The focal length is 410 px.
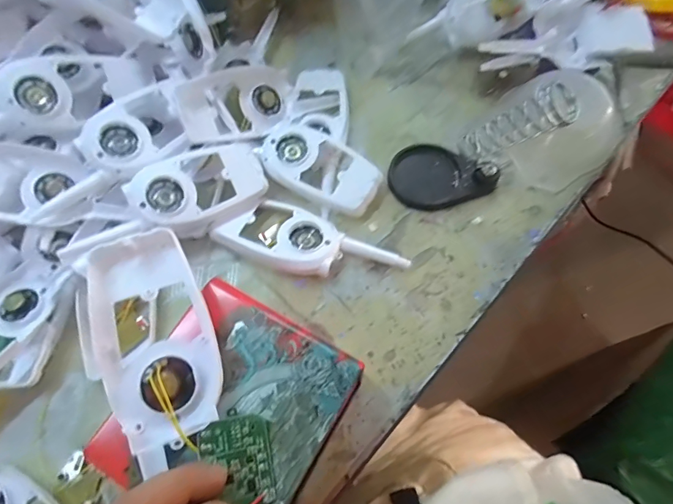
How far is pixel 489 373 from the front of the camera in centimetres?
112.0

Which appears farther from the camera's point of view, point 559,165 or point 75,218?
point 559,165

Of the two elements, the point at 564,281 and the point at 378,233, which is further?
the point at 564,281

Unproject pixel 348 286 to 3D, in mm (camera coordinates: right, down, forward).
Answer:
(10, 29, 345)

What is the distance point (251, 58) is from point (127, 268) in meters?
0.293

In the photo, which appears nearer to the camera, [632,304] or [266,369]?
[266,369]

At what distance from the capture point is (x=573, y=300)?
1.028m

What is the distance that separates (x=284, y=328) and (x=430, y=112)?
28.8 cm

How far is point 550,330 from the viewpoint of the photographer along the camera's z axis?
106.0 centimetres

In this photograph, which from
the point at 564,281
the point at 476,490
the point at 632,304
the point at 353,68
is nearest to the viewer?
the point at 476,490

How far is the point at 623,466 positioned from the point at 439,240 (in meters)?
0.459

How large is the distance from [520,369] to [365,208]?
0.927 m

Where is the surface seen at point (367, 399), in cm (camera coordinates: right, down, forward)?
(2.3, 11.0, 30.8)

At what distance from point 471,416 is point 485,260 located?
0.212 metres

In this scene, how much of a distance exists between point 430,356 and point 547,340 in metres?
0.896

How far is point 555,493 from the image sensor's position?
305mm

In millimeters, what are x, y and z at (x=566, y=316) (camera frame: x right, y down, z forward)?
(574, 161, 1038)

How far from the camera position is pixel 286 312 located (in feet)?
1.104

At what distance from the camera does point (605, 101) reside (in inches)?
14.59

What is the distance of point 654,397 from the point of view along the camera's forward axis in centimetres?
56.6

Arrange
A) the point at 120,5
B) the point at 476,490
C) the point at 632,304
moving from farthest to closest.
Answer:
the point at 632,304, the point at 120,5, the point at 476,490

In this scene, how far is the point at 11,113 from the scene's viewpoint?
32.0cm

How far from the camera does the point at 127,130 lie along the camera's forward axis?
340 millimetres
